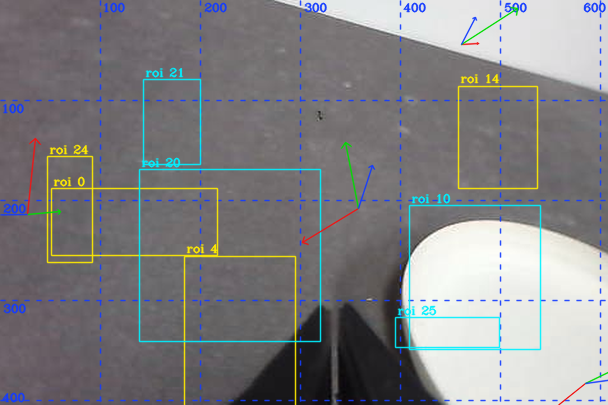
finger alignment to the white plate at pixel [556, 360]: 118 millimetres right, 128 millimetres down
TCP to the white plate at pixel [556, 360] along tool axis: 156 millimetres
